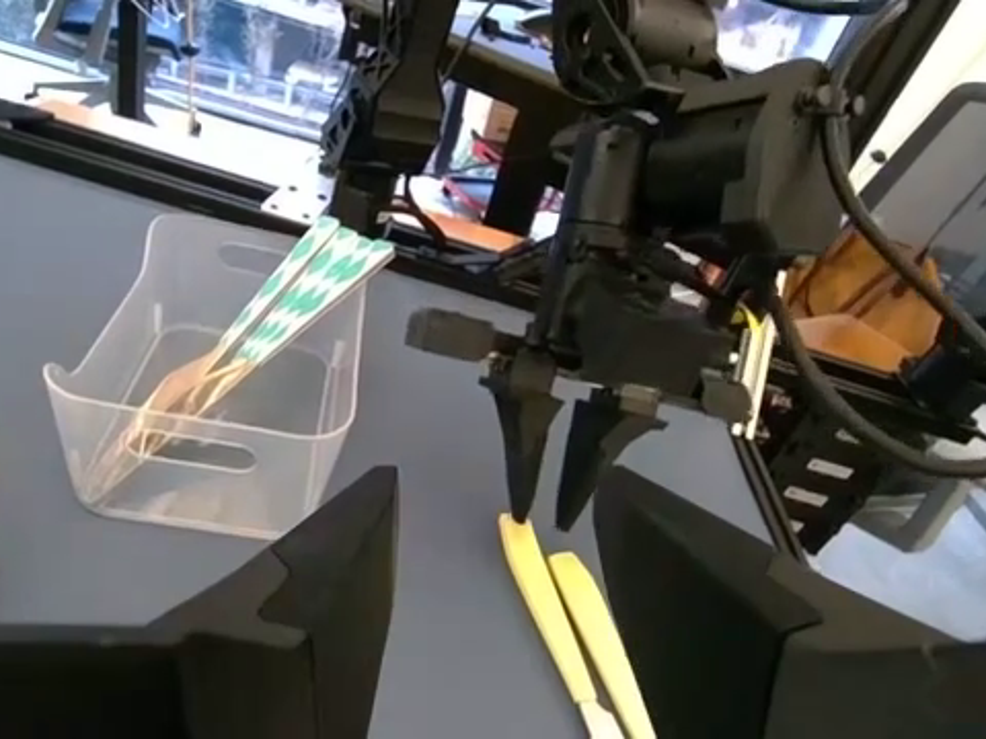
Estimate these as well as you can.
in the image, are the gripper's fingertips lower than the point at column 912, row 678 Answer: No.
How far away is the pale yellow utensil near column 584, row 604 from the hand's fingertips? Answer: Estimated at 27.0 cm.
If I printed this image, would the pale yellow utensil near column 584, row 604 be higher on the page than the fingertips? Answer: No.
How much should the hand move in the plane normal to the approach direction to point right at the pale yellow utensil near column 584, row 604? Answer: You'd move 6.9 cm to the right and 17.7 cm down.
